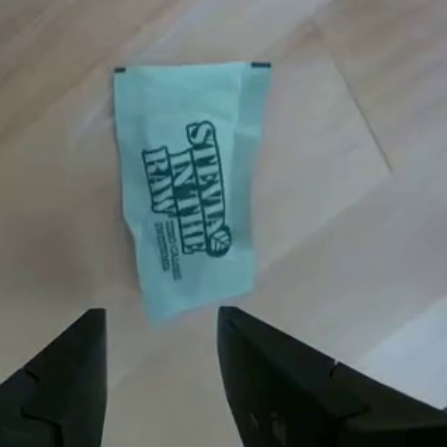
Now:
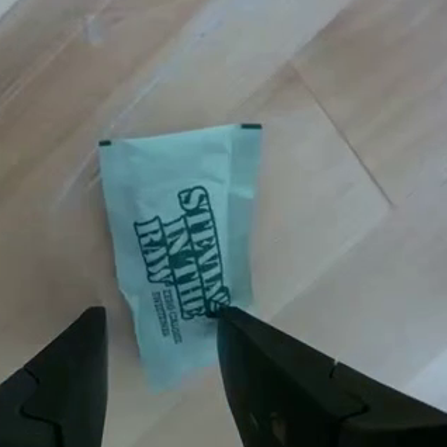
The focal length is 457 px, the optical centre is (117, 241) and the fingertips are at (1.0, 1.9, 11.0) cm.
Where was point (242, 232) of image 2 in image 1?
[246, 172]
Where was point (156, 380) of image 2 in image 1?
[155, 314]
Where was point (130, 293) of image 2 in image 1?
[134, 221]
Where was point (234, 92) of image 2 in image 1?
[257, 40]
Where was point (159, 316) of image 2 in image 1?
[160, 249]
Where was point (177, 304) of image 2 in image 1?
[179, 237]
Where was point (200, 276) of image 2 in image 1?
[202, 210]
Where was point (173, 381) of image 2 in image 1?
[171, 317]
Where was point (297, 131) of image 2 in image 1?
[311, 83]
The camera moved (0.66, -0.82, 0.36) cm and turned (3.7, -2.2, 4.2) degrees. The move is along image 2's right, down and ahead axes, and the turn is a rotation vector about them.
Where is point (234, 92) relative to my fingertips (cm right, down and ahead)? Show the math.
Match in image 1: (257, 40)
Lens distortion: small
With the camera's turn undone = (257, 40) rotated by (-3.7, 2.2, -4.2) degrees = (259, 62)
Parallax in y = 62 - 92 = -30 px
Pixels from centre = 62 - 241 = -179 px
Depth = (focal length * move down - pixels from centre * move ahead) / parallax = (457 * (-0.82) - (-179) * 0.36) / (-30) = (-374.74 - (-64.44)) / (-30) = -310.3 / (-30) = 10.3 cm
Right of the camera = (x - centre x) * depth / focal length = (234 - 117) * 10.3 / 457 = 2.6 cm
Down from the camera = (y - centre y) * depth / focal length = (92 - 241) * 10.3 / 457 = -3.4 cm
From the fingertips = (right, down, depth) - fingertips = (2.6, -3.4, 10.3) - (1.0, 1.9, 11.0) = (1.6, -5.3, -0.7) cm
Between the fingers? no
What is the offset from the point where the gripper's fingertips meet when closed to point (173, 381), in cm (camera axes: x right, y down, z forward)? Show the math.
Match in image 1: (171, 317)
Lens distortion: small
With the camera's turn undone = (171, 317) rotated by (-3.7, 2.2, -4.2) degrees = (196, 343)
Parallax in y = 343 - 381 = -38 px
Pixels from centre = 343 - 241 = 102 px
Depth = (focal length * move down - pixels from centre * move ahead) / parallax = (457 * (-0.82) - 102 * 0.36) / (-38) = (-374.74 - 36.72) / (-38) = -411.46 / (-38) = 10.8 cm
Right of the camera = (x - centre x) * depth / focal length = (173 - 117) * 10.8 / 457 = 1.3 cm
Down from the camera = (y - centre y) * depth / focal length = (381 - 241) * 10.8 / 457 = 3.3 cm
From the fingertips = (right, down, depth) - fingertips = (1.3, 3.3, 10.8) - (1.0, 1.9, 11.0) = (0.3, 1.4, -0.2) cm
Between the fingers? maybe
